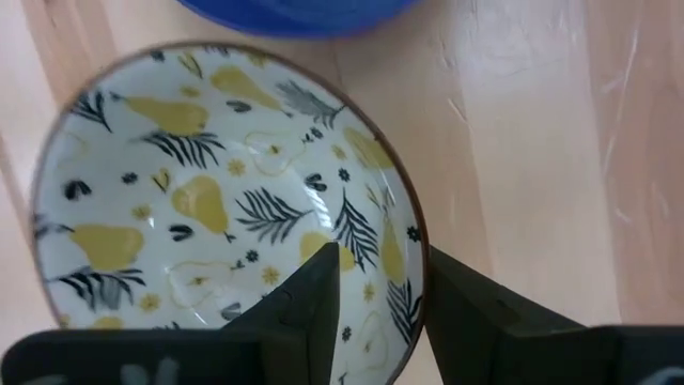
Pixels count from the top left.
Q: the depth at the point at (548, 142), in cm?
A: 13
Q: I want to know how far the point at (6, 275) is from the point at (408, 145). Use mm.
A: 219
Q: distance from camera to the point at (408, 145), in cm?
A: 14
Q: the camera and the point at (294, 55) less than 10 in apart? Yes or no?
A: yes
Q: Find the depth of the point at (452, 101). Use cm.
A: 13
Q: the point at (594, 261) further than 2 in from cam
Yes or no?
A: yes
